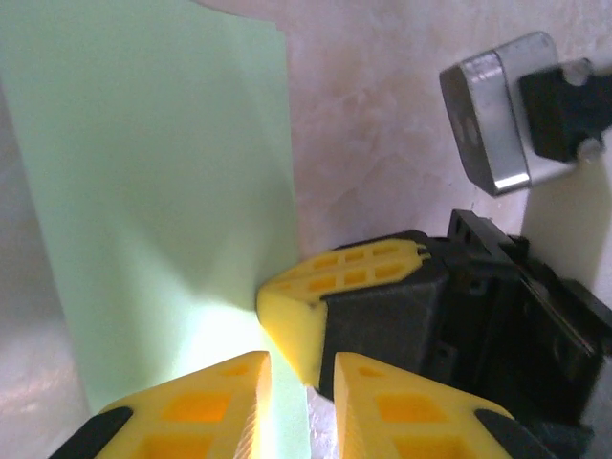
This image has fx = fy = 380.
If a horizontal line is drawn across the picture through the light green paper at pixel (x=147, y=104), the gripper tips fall below it.
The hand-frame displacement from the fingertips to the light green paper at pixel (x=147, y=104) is 5 cm to the left, 6 cm up and 5 cm forward.
